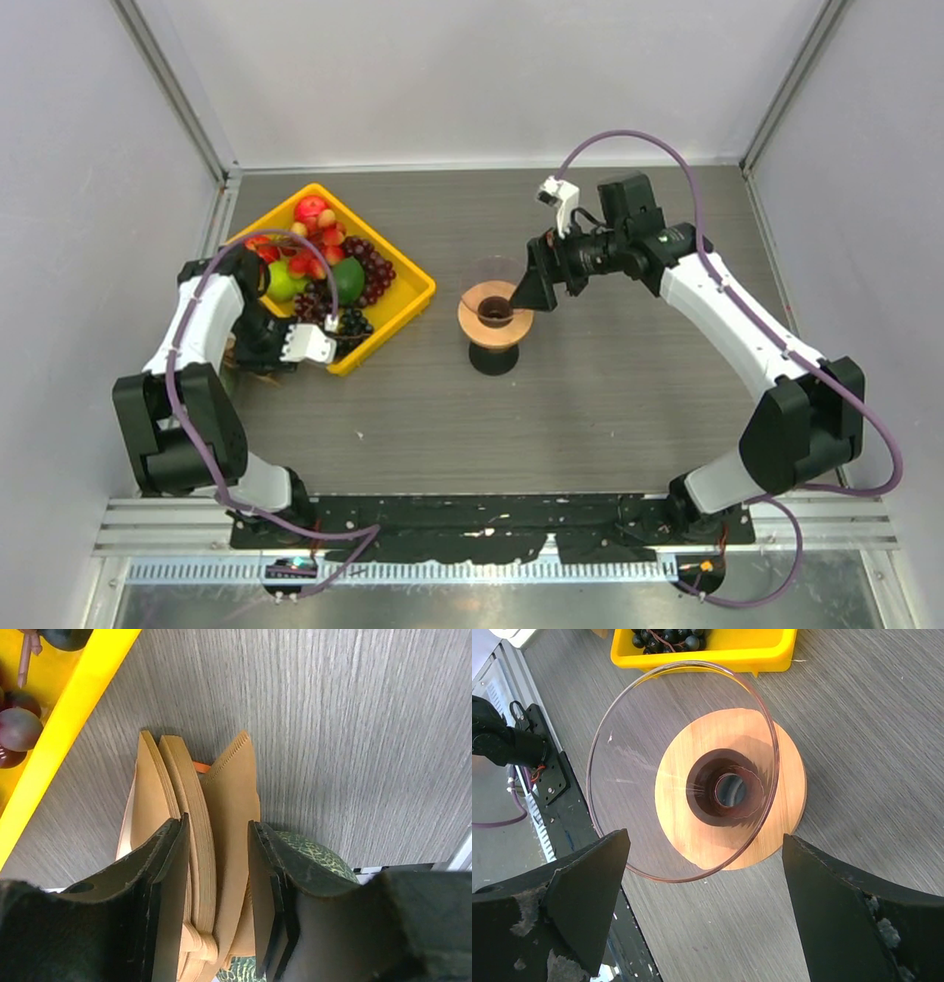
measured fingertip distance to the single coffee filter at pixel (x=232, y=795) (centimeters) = 2.5
